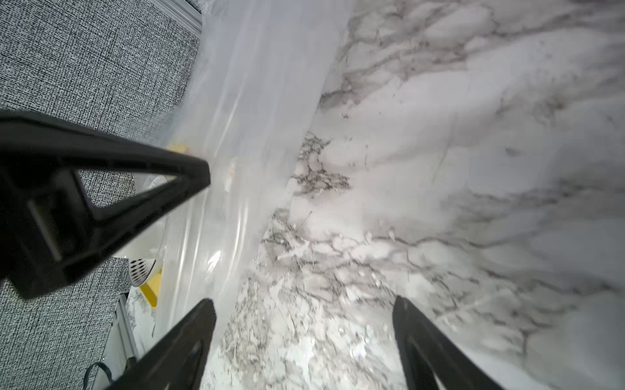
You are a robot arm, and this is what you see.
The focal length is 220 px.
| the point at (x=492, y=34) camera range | 157 mm |
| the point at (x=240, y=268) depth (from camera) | 288 mm |
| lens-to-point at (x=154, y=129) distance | 583 mm |
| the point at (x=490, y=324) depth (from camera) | 126 mm |
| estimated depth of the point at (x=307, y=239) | 227 mm |
